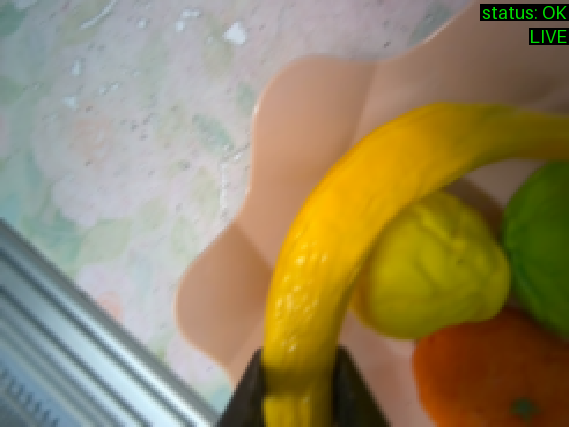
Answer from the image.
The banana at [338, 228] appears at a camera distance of 69 millimeters.
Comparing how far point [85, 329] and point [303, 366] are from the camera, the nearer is point [303, 366].
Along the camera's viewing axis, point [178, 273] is 188 millimeters out.
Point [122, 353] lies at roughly 206 millimeters from the camera.
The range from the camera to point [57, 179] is 209 millimeters.
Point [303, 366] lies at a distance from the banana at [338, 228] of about 40 millimeters.
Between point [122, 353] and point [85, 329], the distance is 40 millimeters.
